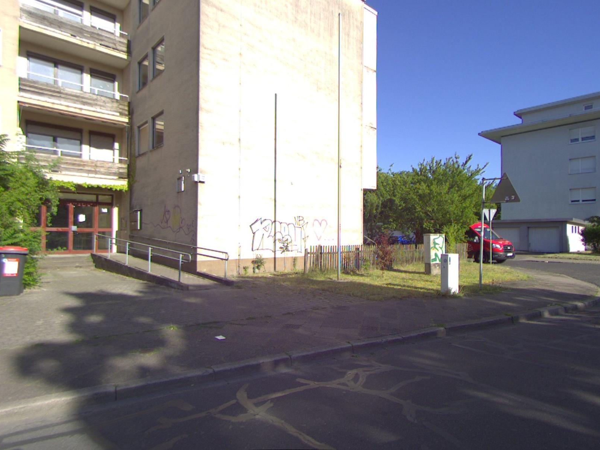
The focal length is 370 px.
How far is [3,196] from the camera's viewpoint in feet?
28.7

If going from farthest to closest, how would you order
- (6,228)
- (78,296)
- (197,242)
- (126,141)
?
(126,141), (197,242), (6,228), (78,296)

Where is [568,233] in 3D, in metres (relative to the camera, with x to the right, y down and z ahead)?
(23.02, 0.69, 31.98)

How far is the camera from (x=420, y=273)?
1245 cm

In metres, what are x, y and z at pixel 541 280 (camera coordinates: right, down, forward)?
(7.52, 1.67, 11.61)

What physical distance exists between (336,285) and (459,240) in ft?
38.7

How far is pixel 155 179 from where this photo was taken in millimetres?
14077

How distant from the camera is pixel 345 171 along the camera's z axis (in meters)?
16.7

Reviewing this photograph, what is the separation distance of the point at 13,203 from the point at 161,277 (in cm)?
384

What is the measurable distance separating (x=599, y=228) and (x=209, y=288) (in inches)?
1237

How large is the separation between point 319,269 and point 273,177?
4.00m

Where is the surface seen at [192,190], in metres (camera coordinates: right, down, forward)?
(-3.48, -1.07, 11.88)

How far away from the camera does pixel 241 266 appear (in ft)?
42.0

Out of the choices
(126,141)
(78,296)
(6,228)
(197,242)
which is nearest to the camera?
(78,296)

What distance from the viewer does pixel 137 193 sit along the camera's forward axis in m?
15.7

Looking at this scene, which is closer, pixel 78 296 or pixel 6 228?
pixel 78 296

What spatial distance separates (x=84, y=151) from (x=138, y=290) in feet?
31.0

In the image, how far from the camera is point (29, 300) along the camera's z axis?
7.63 meters

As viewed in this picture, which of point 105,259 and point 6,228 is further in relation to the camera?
point 105,259

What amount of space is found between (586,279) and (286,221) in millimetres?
11102

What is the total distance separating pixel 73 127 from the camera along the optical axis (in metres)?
16.3

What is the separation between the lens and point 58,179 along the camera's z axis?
14.8 m

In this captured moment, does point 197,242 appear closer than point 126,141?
Yes
